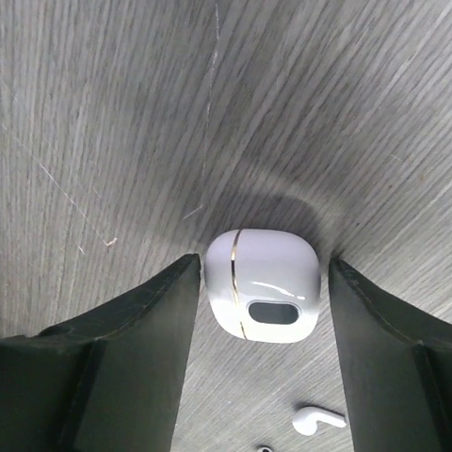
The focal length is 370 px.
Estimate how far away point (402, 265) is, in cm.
14.3
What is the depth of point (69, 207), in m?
0.16
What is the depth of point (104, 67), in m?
0.12
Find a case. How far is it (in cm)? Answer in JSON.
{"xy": [261, 284], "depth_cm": 12.9}
